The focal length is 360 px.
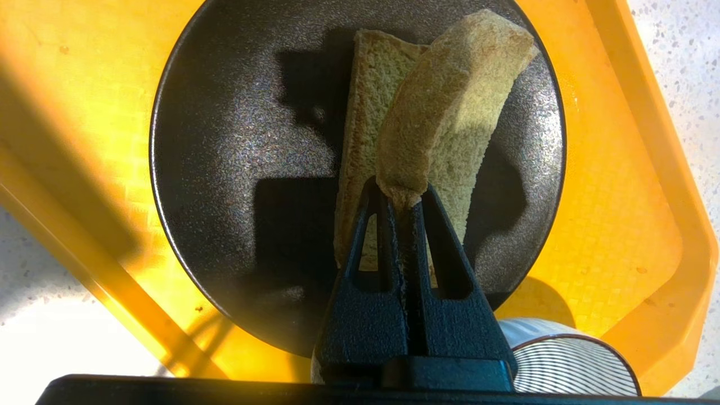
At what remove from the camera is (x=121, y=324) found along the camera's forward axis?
158 millimetres

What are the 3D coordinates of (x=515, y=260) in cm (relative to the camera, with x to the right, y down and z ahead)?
(8.1, 3.0, 18.9)

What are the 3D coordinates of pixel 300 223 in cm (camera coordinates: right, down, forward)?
(-2.6, 0.9, 16.1)

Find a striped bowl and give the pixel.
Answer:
(562, 360)

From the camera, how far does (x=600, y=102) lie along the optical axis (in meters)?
0.203

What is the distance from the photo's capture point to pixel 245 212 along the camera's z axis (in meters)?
0.153

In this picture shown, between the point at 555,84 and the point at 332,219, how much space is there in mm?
126

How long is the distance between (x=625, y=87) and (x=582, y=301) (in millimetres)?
130

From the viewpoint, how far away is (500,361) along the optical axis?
69 mm

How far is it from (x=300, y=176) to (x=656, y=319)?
0.812ft

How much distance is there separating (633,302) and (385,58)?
0.749ft

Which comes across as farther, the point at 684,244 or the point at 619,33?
the point at 684,244

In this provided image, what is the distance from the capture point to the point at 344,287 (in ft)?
0.275

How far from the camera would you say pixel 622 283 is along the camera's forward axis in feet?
0.748

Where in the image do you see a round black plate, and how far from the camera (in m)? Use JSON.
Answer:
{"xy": [225, 185], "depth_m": 0.149}

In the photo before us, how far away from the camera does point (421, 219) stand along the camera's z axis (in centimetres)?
10.1

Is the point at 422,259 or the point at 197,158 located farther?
the point at 197,158

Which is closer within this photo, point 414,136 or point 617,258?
point 414,136

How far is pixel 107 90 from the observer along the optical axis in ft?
0.480
